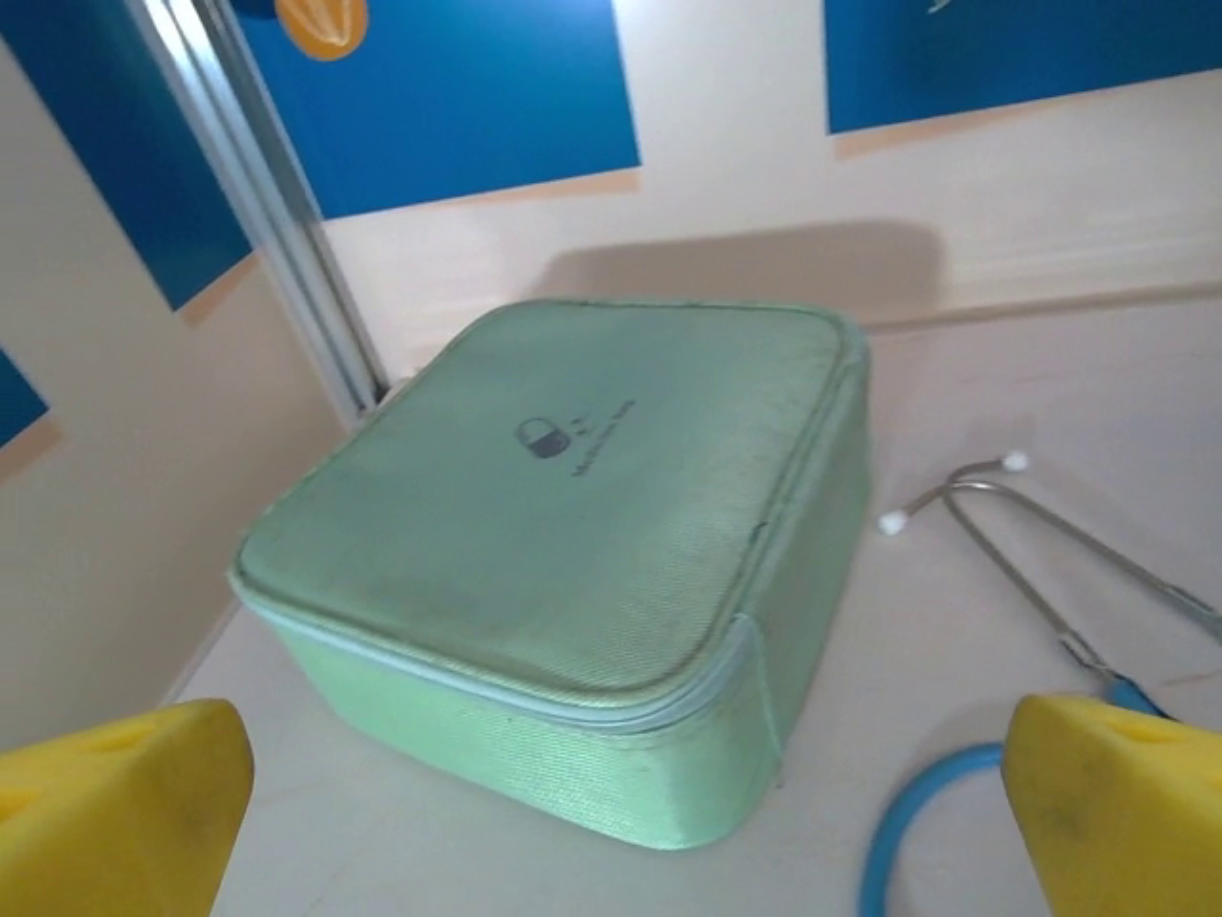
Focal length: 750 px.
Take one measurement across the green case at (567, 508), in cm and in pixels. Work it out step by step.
Actual size ≈ 25.2 cm
Endpoints: (461, 776), (649, 304)
Apparent size = sqrt((649 - 461)^2 + (776 - 304)^2) = 508 px
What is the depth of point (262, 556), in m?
0.306
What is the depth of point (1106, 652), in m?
0.294
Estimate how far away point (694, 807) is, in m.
0.253
